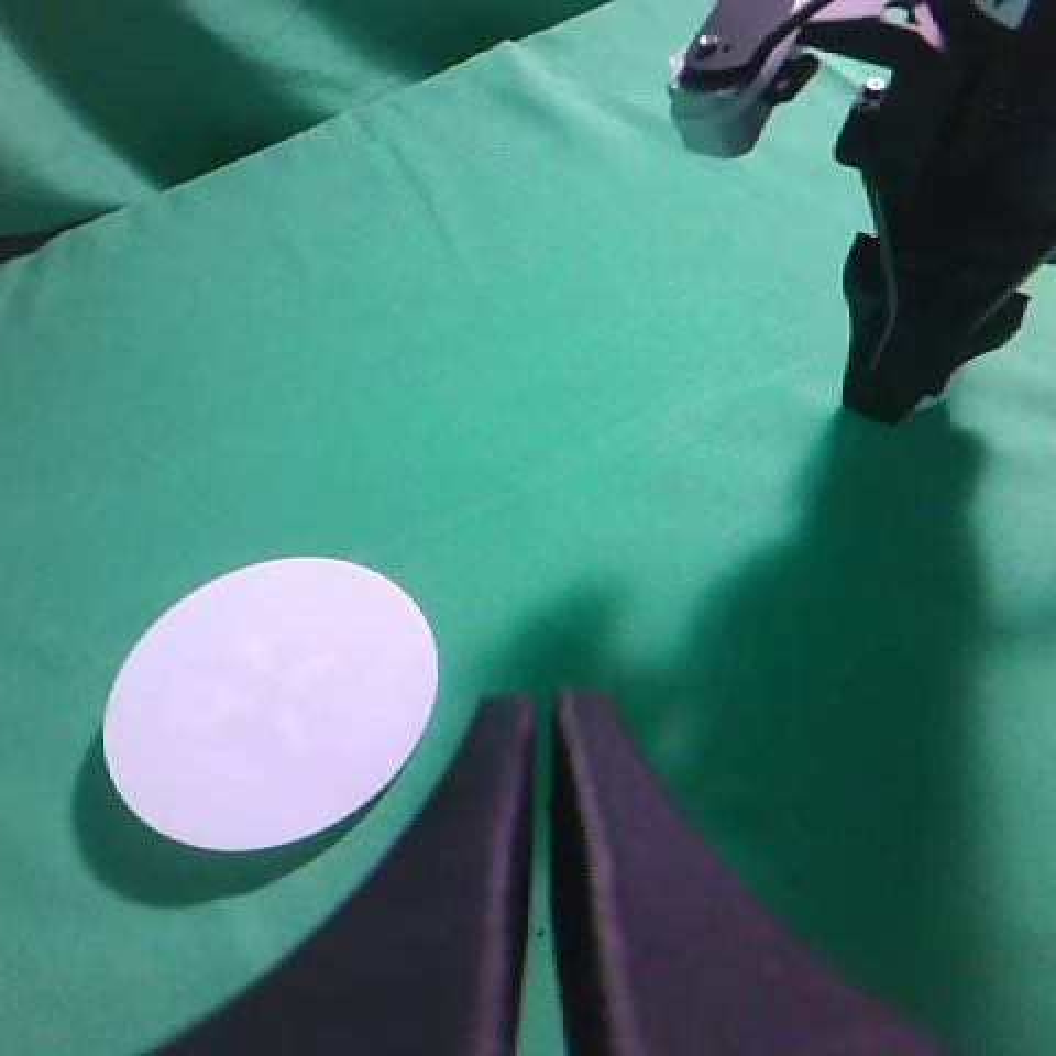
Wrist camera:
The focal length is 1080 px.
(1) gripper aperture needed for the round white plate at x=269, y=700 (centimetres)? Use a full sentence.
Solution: The true width of the round white plate at x=269, y=700 is 11.8 cm.
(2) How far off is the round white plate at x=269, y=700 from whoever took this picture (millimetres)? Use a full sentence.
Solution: Seen from the camera, the round white plate at x=269, y=700 lies at a depth of 383 mm.
